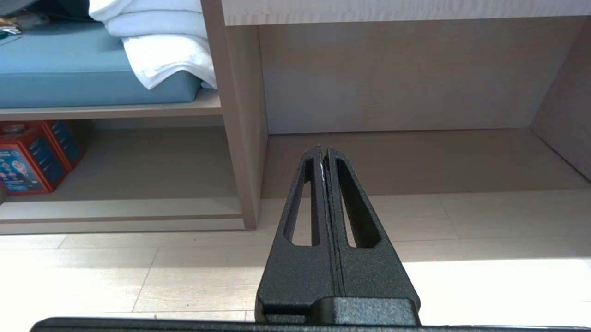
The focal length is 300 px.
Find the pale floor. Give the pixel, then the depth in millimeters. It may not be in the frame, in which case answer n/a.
(x=461, y=221), 944 millimetres

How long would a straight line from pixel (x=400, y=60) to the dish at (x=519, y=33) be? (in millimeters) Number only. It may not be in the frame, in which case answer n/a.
n/a

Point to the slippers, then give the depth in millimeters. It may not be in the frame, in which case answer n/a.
n/a

